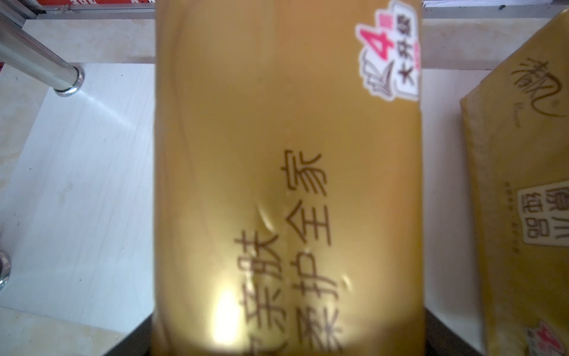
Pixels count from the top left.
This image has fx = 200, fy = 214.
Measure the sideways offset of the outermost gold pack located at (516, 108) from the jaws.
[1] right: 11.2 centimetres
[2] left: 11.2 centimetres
1
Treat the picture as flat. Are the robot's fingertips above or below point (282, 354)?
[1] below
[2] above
2
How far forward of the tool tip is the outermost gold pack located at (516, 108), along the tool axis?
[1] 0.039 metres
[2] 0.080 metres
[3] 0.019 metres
1
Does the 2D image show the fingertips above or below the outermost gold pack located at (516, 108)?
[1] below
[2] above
1
